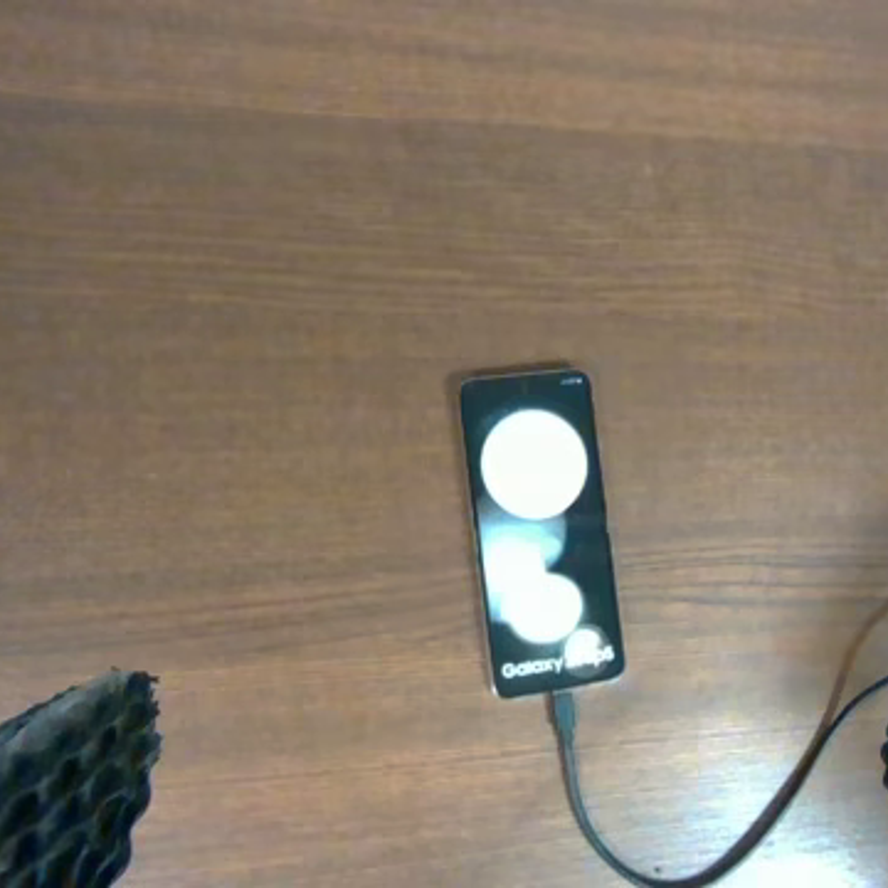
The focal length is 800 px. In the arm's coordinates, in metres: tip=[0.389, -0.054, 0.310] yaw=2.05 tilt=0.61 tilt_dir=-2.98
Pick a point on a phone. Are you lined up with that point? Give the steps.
Phone: at (531, 452)
Spot straight below the gripper: (404, 582)
Gap right in the image ≈ 0.064 m
Gap up in the image ≈ 0.068 m
Image right, in the arm's axes = (cos(yaw), sin(yaw)) = (cos(2.05), sin(2.05)) = (-0.461, 0.887)
Image up, in the arm's axes = (-sin(yaw), cos(yaw)) = (-0.887, -0.461)
Move = gap right × image right + gap up × image up = 0.064 × (-0.461, 0.887) + 0.068 × (-0.887, -0.461) = (-0.090, 0.025) m
Target = tip + move = (0.389, -0.054) + (-0.090, 0.025) = (0.299, -0.029) m
Length of the move = √((-0.090)² + 0.025²) = 0.093 m
Lined up (within 0.02 m)? 0.093 ≥ 0.02, so no
